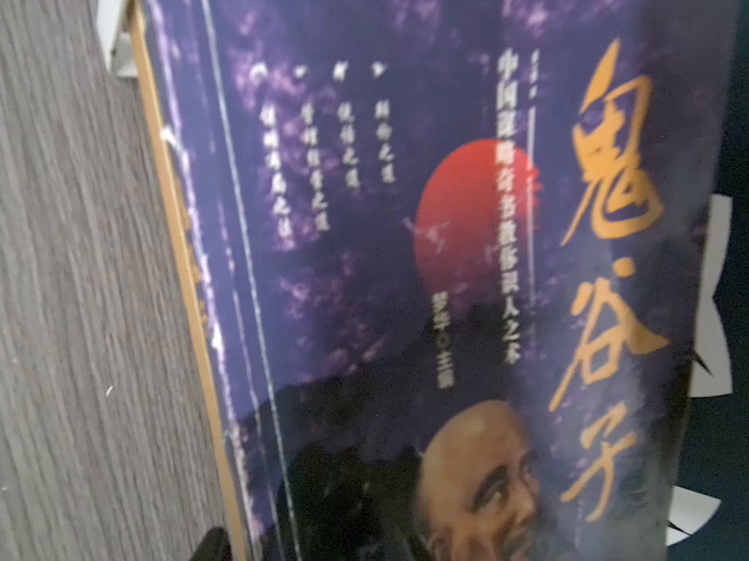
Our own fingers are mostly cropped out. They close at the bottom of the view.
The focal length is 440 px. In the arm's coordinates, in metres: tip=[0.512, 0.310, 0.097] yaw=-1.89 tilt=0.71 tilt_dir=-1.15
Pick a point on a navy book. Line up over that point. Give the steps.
Navy book: pixel (437, 131)
Going straight down, the gripper lands at: (312, 550)
Error right in the image ≈ 0.019 m
Error up in the image ≈ 0.083 m
Image right, in the arm's axes = (cos(yaw), sin(yaw)) = (cos(-1.89), sin(-1.89)) = (-0.314, -0.949)
Image up, in the arm's axes = (-sin(yaw), cos(yaw)) = (0.949, -0.314)
Move = error right × image right + error up × image up = 0.019 × (-0.314, -0.949) + 0.083 × (0.949, -0.314) = (0.073, -0.044) m
Target = tip + move = (0.512, 0.310) + (0.073, -0.044) = (0.585, 0.266) m
Length of the move = √(0.073² + (-0.044)²) = 0.085 m
Lined up already (within 0.02 m)? 0.085 ≥ 0.02, so no
